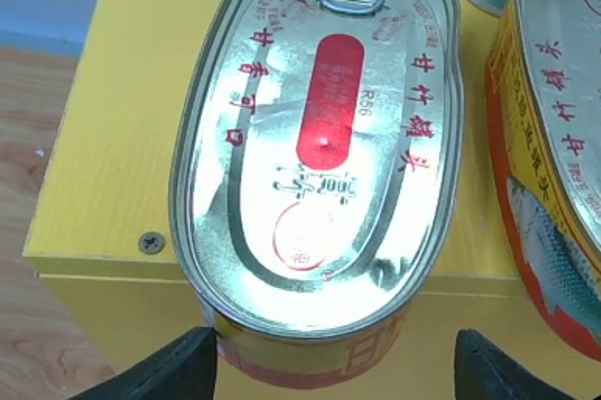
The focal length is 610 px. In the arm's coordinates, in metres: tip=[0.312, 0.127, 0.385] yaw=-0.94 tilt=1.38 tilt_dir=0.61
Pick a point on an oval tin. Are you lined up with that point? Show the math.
Oval tin: at (313, 179)
Where the gripper would land, going straight down: (333, 344)
Gap right in the picture ≈ -0.006 m
Gap up in the picture ≈ 0.032 m
Picture right, in the arm's axes = (cos(yaw), sin(yaw)) = (cos(-0.94), sin(-0.94)) = (0.590, -0.808)
Picture up, in the arm's axes = (-sin(yaw), cos(yaw)) = (0.808, 0.590)
Move = gap right × picture right + gap up × picture up = -0.006 × (0.590, -0.808) + 0.032 × (0.808, 0.590) = (0.022, 0.024) m
Target = tip + move = (0.312, 0.127) + (0.022, 0.024) = (0.334, 0.151) m
Length of the move = √(0.022² + 0.024²) = 0.033 m
Lined up (within 0.02 m)? 0.033 ≥ 0.02, so no
